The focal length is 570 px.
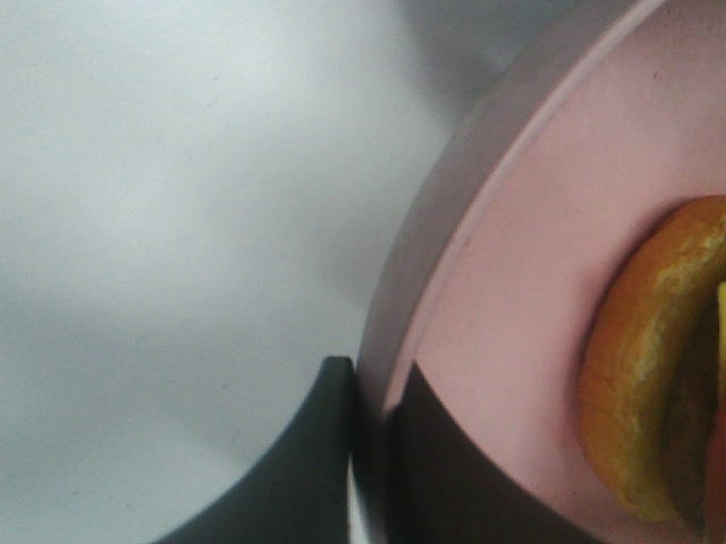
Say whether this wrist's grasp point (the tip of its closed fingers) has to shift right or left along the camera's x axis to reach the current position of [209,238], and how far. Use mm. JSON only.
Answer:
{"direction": "left", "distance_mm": 57}

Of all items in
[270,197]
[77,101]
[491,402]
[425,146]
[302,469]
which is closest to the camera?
[302,469]

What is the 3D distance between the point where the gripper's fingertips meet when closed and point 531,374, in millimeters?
43

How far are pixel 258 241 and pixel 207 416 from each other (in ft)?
0.251

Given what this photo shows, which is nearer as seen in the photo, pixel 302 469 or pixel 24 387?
pixel 302 469

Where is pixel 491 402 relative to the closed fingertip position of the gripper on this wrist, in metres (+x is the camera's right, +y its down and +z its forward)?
(0.029, 0.004, 0.010)

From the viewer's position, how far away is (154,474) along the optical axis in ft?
0.754

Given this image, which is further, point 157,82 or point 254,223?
point 254,223

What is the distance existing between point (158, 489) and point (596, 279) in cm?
19.1

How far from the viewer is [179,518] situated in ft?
0.797

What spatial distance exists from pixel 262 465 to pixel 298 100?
15.9 centimetres

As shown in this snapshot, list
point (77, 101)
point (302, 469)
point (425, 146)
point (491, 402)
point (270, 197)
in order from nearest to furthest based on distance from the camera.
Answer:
point (302, 469), point (491, 402), point (77, 101), point (270, 197), point (425, 146)

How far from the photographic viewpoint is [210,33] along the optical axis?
7.42 inches

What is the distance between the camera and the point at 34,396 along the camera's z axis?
0.196 metres

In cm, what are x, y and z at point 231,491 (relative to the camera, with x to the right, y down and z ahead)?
(-1.6, 2.9, 6.9)

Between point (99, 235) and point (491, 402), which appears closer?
point (491, 402)

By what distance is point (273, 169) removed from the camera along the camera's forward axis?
0.214 m

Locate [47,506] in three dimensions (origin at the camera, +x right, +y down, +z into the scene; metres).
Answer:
(-0.117, 0.094, 0.211)

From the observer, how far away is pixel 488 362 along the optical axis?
0.417ft

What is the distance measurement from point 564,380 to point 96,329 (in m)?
0.155

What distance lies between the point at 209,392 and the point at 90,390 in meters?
0.044

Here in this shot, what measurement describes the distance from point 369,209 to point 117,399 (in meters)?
0.123

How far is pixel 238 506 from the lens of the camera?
0.067 metres

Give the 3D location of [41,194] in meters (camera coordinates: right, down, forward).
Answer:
(-0.100, -0.018, 0.179)

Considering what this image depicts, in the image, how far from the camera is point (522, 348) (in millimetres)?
132

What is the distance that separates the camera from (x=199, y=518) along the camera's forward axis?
0.063 m

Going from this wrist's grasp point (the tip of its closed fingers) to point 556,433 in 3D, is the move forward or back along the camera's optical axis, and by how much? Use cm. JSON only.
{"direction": "forward", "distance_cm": 2.2}
